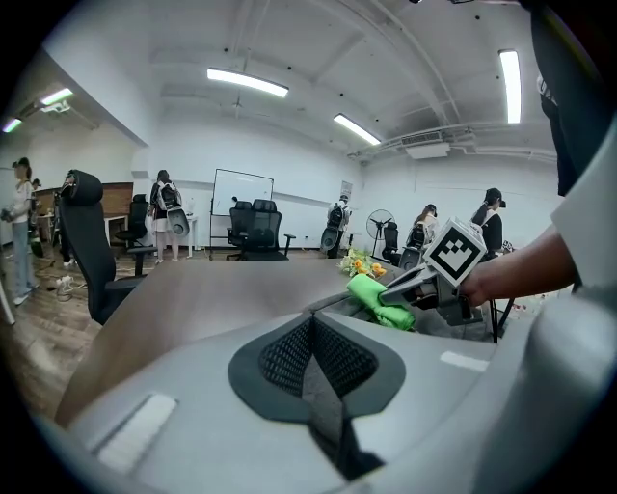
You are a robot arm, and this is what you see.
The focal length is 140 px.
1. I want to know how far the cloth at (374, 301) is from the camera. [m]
0.26 meters.
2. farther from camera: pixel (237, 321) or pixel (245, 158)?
Pixel (245, 158).
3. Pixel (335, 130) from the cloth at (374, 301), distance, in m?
3.98 meters.
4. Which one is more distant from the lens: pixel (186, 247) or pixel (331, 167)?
Pixel (331, 167).
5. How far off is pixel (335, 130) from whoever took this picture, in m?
3.00 meters.
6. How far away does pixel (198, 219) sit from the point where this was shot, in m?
2.62 meters.
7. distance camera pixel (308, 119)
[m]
2.67 meters.
